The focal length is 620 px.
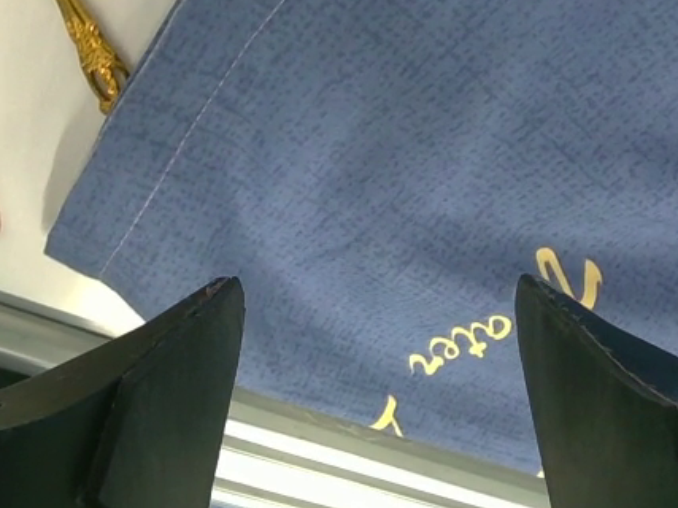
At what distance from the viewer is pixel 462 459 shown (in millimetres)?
286

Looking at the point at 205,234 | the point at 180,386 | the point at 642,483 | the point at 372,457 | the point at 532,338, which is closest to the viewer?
the point at 642,483

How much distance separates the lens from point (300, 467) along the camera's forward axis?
0.29m

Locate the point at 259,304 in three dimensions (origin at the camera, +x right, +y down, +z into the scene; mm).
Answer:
(-27, 17, 216)

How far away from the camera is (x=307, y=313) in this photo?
0.22 meters

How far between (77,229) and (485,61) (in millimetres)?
129

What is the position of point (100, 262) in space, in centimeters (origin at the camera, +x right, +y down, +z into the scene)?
(-7.5, 0.3, 20.1)

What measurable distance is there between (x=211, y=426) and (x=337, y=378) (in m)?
0.12

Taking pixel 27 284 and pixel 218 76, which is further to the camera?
pixel 27 284

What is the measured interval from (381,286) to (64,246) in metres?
0.10

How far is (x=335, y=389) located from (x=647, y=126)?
14.5 centimetres

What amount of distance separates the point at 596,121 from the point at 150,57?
0.416 feet

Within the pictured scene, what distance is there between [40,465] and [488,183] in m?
0.15

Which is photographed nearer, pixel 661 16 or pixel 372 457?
pixel 661 16

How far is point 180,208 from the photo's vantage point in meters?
0.19

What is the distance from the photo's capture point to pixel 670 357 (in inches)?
3.64

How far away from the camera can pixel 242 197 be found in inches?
7.66

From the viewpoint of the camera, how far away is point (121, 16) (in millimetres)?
162

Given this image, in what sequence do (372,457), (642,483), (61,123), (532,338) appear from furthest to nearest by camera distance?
(372,457)
(61,123)
(532,338)
(642,483)

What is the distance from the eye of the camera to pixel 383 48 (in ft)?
0.54

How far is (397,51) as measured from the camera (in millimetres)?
164

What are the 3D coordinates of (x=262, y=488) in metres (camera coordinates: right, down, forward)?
(-0.035, 0.107, 0.295)
